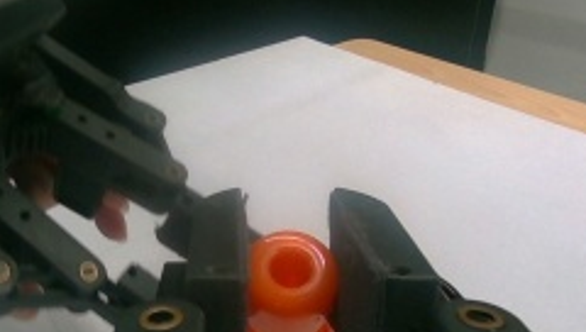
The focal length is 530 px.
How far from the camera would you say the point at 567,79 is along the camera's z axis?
5.306 ft

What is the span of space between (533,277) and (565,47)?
150.1 cm

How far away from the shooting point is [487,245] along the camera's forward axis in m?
0.308

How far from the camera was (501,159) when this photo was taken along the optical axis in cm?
39.2

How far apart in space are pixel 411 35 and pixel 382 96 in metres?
0.930

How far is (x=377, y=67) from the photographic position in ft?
1.834

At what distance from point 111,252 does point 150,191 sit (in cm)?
15.2

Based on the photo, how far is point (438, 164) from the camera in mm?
388

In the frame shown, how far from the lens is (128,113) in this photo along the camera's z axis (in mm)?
179

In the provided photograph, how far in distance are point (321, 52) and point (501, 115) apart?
0.218m

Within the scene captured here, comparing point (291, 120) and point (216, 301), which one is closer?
point (216, 301)

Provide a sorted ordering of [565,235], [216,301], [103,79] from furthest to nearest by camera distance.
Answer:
[565,235], [103,79], [216,301]

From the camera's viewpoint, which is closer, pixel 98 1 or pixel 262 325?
pixel 262 325

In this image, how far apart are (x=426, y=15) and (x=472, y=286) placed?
1182mm

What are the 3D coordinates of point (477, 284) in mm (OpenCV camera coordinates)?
(94, 62, 280)

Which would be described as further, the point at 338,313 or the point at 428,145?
the point at 428,145

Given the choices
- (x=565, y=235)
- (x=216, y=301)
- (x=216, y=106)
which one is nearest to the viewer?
(x=216, y=301)

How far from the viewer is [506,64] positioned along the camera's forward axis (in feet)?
5.663

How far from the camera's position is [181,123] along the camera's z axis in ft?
1.496

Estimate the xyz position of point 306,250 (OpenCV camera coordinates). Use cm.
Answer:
(0.2, 1.5, 9.1)

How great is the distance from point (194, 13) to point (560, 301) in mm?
677

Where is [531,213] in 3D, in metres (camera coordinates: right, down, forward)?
(0.143, 0.030, 0.335)

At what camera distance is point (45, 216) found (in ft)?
0.464
